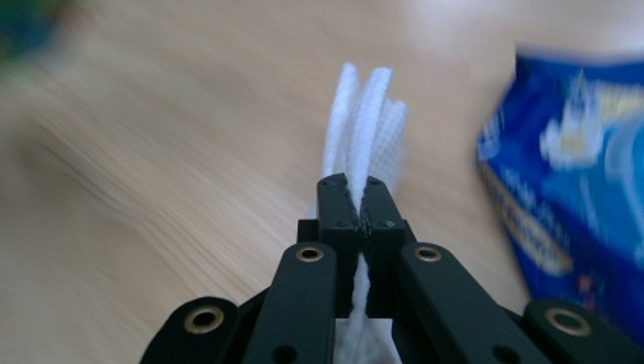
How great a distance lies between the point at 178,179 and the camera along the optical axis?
0.610 ft

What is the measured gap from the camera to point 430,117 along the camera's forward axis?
199 mm

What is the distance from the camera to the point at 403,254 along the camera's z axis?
7.1 centimetres

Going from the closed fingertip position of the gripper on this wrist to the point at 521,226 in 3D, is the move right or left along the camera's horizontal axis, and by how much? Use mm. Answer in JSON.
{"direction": "right", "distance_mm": 73}

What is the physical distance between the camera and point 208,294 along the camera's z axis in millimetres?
141

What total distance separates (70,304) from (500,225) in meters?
0.195

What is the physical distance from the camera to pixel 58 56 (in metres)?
0.298

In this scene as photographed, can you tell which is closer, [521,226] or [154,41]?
[521,226]

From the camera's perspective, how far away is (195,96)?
0.237 meters

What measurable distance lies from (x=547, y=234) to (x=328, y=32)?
225 millimetres

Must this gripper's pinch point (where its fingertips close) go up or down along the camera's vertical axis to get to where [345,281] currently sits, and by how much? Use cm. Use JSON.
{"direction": "down", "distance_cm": 1.8}

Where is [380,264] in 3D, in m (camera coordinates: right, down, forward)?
(0.014, 0.019, 0.077)

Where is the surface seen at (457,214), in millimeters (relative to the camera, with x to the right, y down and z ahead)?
(64, 15, 155)

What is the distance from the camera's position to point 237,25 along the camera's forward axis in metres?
0.303

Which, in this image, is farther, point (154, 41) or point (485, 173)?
point (154, 41)

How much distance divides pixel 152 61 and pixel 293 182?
0.191 metres

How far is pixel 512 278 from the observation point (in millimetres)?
133

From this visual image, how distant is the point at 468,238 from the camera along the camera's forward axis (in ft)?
0.480

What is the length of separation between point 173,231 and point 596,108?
0.203 metres

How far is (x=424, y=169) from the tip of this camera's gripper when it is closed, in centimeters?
7.7

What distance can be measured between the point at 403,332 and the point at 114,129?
0.748 feet

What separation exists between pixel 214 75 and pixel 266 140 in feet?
0.299

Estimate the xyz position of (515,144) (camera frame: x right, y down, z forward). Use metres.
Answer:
(0.095, -0.018, 0.160)

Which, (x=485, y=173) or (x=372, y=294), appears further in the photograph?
(x=485, y=173)

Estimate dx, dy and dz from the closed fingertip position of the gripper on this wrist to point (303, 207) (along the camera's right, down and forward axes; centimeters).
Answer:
(-1.8, 0.6, 5.4)

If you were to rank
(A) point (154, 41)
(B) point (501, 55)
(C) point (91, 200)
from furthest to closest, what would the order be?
(A) point (154, 41) > (B) point (501, 55) > (C) point (91, 200)

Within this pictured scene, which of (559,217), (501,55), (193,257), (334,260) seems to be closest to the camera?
(334,260)
